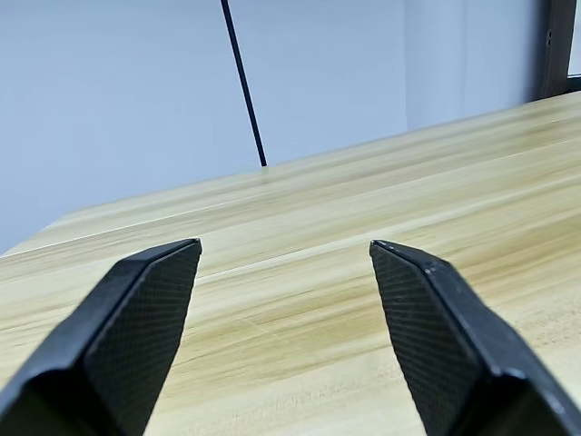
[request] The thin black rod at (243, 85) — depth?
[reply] It's roughly 85.0 cm from the lens.
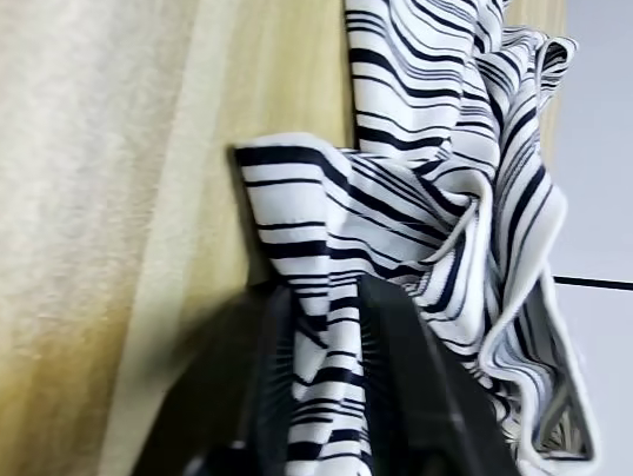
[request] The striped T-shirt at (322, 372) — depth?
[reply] It's roughly 9.7 cm from the lens.
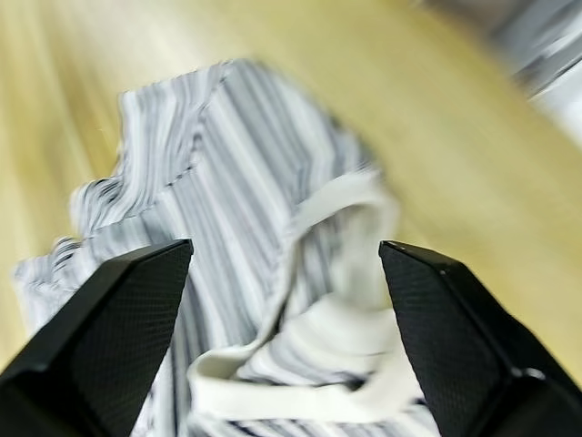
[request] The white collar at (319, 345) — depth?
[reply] It's roughly 12.4 cm from the lens.
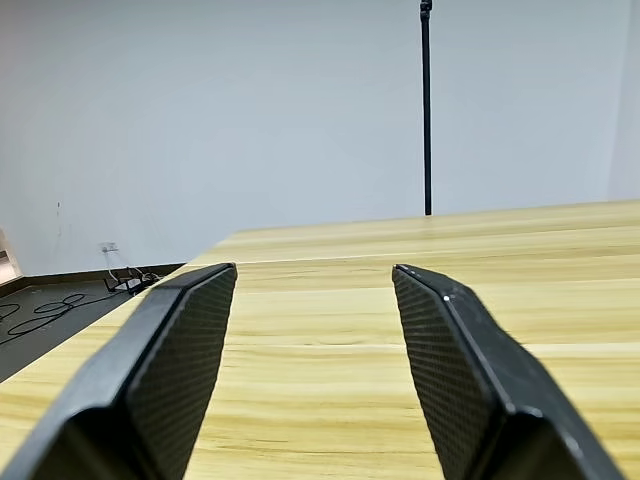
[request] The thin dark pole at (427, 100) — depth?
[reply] It's roughly 81.4 cm from the lens.
